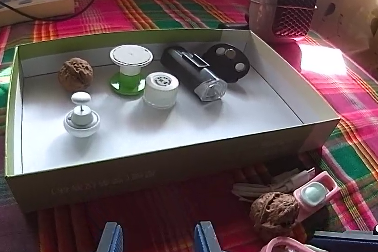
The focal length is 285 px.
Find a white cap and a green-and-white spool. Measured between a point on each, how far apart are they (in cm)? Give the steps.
White cap: pixel (161, 90), depth ≈ 21.1 cm
Green-and-white spool: pixel (130, 68), depth ≈ 21.0 cm
Offset across the image ≈ 2.8 cm
Depth offset = 21.1 − 21.0 = 0.1 cm
Total distance = √(offset across the image² + depth offset²) = √(2.8² + 0.1²) = 2.8 cm
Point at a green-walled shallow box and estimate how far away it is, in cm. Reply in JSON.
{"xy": [83, 188], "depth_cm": 15.2}
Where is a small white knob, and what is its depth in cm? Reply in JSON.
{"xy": [82, 117], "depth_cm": 18.2}
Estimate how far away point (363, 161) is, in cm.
21.6
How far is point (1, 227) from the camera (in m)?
0.145
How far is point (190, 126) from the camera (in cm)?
21.6
